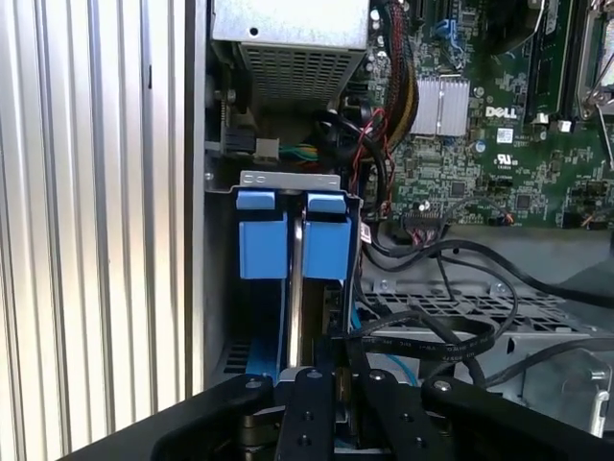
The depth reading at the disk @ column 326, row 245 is 17.2 centimeters.
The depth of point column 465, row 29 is 29.1 centimeters.
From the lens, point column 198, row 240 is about 15.4 centimeters away.
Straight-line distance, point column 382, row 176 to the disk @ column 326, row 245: 8.5 centimeters.
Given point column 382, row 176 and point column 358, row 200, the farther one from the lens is point column 382, row 176.
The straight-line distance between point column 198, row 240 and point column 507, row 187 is 26.7 centimeters.
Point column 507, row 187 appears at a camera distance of 31.3 centimeters.
